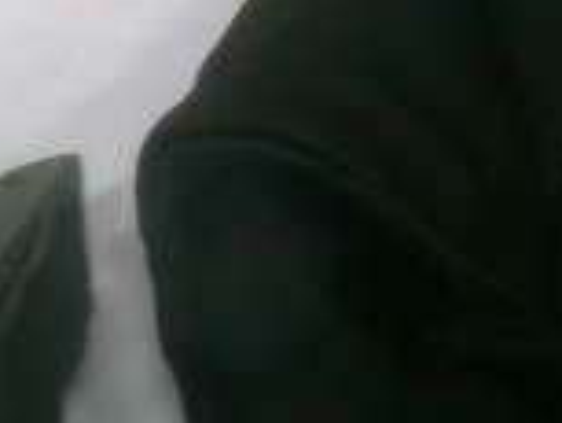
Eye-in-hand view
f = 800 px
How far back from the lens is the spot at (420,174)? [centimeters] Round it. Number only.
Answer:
10
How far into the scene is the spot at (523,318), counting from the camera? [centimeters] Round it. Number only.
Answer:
9
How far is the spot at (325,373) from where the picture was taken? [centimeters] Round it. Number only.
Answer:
9
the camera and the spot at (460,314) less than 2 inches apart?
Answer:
no
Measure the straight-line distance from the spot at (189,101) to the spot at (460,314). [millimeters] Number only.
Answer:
43
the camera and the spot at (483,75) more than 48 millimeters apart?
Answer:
yes
